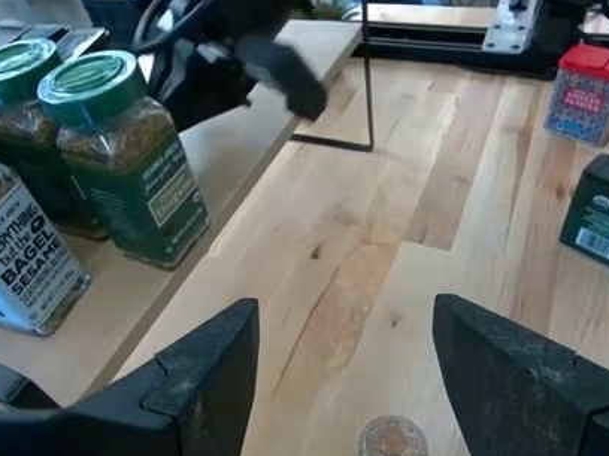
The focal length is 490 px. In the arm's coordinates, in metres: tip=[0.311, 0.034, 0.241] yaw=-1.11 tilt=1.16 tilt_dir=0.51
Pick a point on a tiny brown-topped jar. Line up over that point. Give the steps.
Tiny brown-topped jar: pixel (391, 453)
Spot straight below the gripper: below the picture
Offset right in the picture ≈ 0.017 m
Offset up in the picture ≈ 0.044 m
Picture right, in the arm's axes = (cos(yaw), sin(yaw)) = (cos(-1.11), sin(-1.11)) = (0.445, -0.896)
Picture up, in the arm's axes = (-sin(yaw), cos(yaw)) = (0.896, 0.445)
Move = offset right × picture right + offset up × picture up = 0.017 × (0.445, -0.896) + 0.044 × (0.896, 0.445) = (0.047, 0.004) m
Target = tip + move = (0.311, 0.034) + (0.047, 0.004) = (0.358, 0.038) m
Length of the move = √(0.047² + 0.004²) = 0.047 m
Lined up before the move (within 0.02 m)? 0.047 ≥ 0.02, so no
